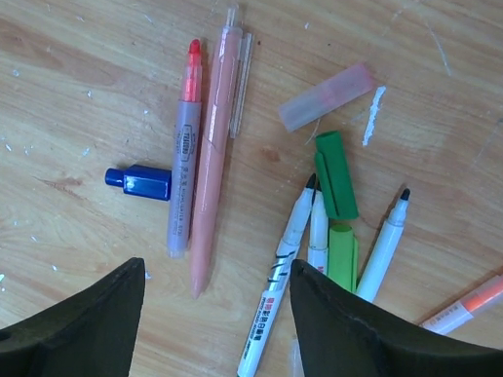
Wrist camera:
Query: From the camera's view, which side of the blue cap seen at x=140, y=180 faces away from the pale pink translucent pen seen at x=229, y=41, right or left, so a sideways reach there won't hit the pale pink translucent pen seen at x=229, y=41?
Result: left
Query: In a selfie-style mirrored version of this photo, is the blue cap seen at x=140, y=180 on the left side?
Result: no
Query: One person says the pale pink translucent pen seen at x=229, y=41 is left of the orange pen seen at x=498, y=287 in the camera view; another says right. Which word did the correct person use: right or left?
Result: left
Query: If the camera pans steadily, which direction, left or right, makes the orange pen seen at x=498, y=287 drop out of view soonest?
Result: left
